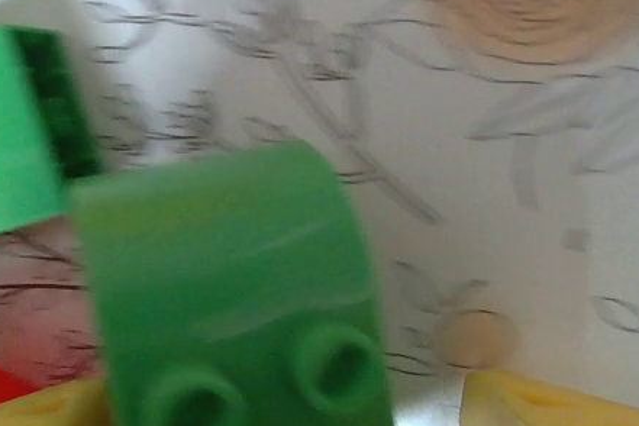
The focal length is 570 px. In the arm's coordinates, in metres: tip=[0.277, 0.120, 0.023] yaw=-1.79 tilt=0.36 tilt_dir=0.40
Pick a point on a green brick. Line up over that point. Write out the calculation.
Green brick: pixel (238, 316)
Where the gripper would land: (292, 400)
Offset right in the image ≈ -0.002 m
Offset up in the image ≈ 0.023 m
Image right, in the arm's axes = (cos(yaw), sin(yaw)) = (cos(-1.79), sin(-1.79)) = (-0.217, -0.976)
Image up, in the arm's axes = (-sin(yaw), cos(yaw)) = (0.976, -0.217)
Move = offset right · image right + offset up · image up = -0.002 · (-0.217, -0.976) + 0.023 · (0.976, -0.217) = (0.023, -0.003) m
New position = tip + move = (0.277, 0.120) + (0.023, -0.003) = (0.300, 0.117) m
Length of the move = √(0.023² + (-0.003)²) = 0.023 m
Lined up before the move (within 0.02 m)? 0.023 ≥ 0.02, so no
